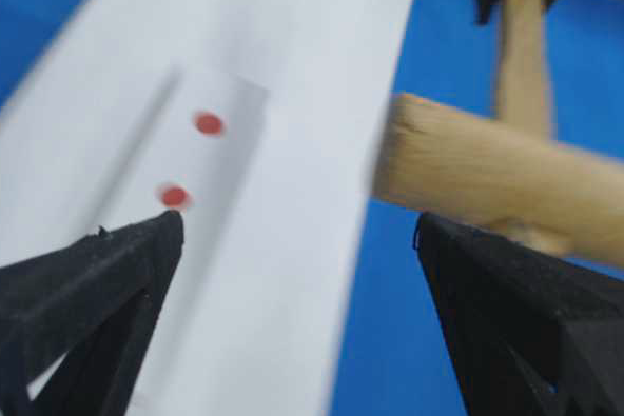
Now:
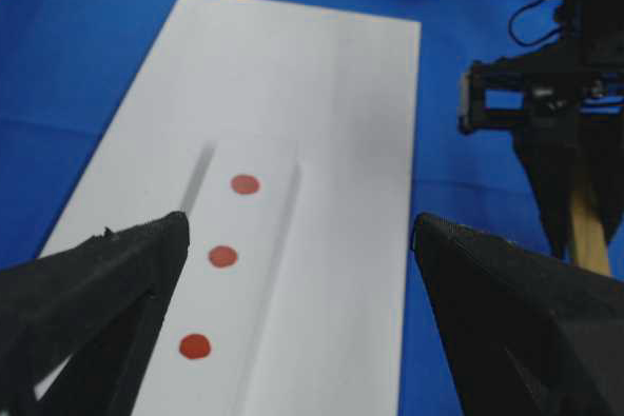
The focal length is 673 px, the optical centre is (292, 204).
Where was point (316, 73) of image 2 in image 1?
[299, 19]
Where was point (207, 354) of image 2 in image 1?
hidden
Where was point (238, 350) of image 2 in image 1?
[174, 297]
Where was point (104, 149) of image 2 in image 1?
[62, 54]
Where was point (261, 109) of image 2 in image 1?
[236, 45]
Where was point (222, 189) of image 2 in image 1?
[183, 123]
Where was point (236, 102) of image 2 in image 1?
[211, 33]
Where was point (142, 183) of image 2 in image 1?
[98, 100]
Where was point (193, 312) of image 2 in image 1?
hidden
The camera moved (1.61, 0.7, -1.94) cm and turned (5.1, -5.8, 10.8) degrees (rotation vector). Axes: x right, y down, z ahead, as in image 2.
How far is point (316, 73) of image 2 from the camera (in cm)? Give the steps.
Same point in image 1: (299, 19)
Lens distortion: small
Without the rotation = (299, 19) rotated by (-5.1, 5.8, -10.8) degrees = (337, 77)
Disparity in x = 337 - 316 = 21 px
Pixels from centre = 337 - 292 = 45 px
Depth = (focal length * move right - pixels from centre * move ahead) / disparity = (673 * 1.61 - 45 * (-1.94)) / 21 = (1083.53 - (-87.3)) / 21 = 1170.83 / 21 = 55.8 cm
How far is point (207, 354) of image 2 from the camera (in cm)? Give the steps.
Same point in image 1: hidden, so can't triangulate
Depth ≈ 36.2 cm
